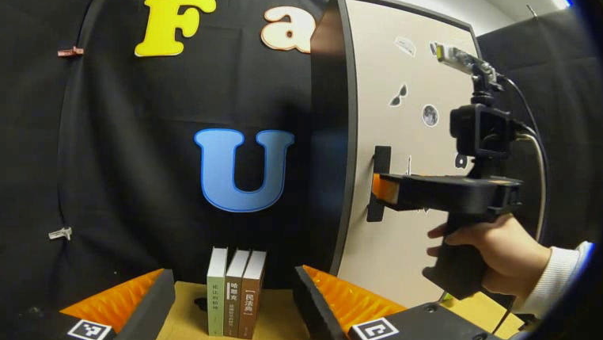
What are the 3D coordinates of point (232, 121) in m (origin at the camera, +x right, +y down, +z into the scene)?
(-0.212, -0.171, 0.751)

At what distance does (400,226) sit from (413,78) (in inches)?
12.05

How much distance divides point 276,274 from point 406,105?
765 mm

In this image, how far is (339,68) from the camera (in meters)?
0.441

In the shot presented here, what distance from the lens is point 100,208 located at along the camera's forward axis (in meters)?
0.606

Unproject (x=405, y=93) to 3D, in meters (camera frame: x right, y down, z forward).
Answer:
(0.199, -0.148, 0.419)

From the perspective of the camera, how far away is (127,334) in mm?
62

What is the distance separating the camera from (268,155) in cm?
79.8

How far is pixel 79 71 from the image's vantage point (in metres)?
0.495

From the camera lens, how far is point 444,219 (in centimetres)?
46.4

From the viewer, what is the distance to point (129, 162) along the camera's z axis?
2.060ft

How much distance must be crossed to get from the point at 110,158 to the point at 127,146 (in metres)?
0.072

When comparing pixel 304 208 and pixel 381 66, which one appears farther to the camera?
pixel 304 208

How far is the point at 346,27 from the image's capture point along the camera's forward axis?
39.6 centimetres

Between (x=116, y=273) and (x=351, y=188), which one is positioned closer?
(x=351, y=188)

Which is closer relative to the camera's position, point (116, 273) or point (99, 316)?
point (99, 316)

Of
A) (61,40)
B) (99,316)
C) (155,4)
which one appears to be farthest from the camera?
(155,4)

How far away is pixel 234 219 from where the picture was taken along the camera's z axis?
0.796 m

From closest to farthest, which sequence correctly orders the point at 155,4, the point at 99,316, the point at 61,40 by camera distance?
the point at 99,316 < the point at 61,40 < the point at 155,4

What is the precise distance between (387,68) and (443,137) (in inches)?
7.20

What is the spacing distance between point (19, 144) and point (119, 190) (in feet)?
1.198

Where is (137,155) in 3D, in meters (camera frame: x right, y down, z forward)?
(-0.486, -0.043, 0.639)

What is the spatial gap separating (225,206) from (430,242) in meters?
0.607
